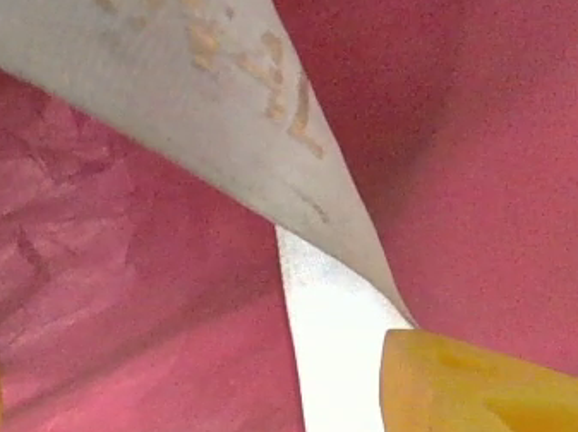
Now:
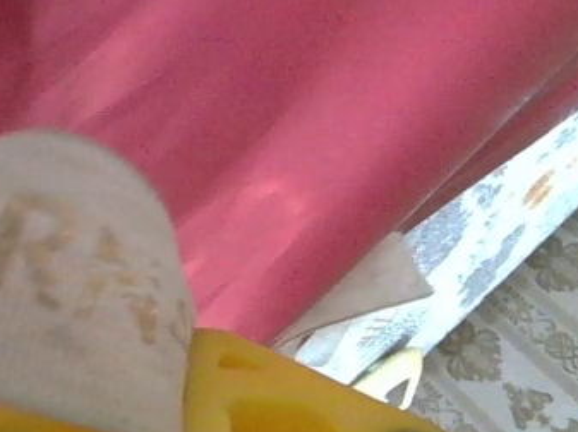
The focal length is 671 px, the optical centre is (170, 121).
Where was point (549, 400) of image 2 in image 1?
out of view
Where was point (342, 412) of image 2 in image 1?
on the gripper
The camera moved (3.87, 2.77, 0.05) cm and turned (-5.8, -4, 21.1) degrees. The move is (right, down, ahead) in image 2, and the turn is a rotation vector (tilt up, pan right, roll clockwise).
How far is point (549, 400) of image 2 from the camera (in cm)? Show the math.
Same point in image 1: out of view, so can't triangulate
Estimated depth: about 68.3 cm
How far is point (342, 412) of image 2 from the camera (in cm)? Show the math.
Same point in image 1: it moves with the camera, so can't triangulate
Estimated depth: about 6.8 cm
